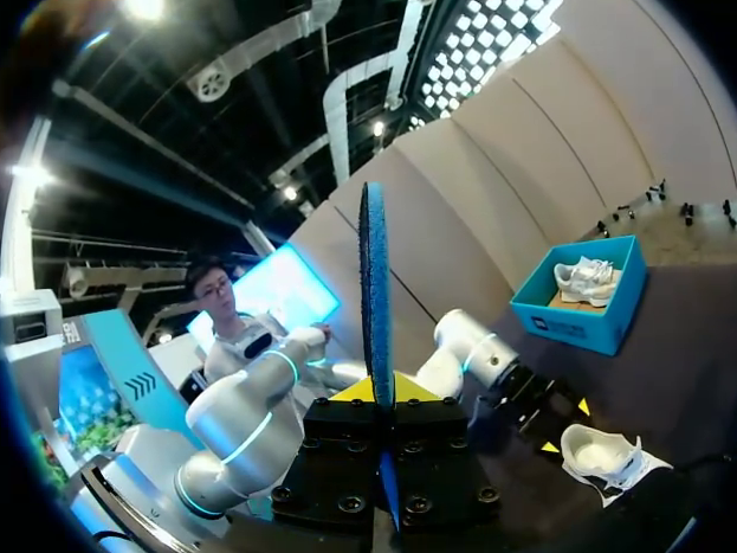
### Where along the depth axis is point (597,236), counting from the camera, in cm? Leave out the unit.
170.9

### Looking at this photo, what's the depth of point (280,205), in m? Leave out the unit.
6.347

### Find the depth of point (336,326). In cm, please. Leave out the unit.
205.3

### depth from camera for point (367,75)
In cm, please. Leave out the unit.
390.6

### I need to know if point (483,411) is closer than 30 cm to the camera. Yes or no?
No.

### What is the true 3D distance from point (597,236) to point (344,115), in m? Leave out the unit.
5.323

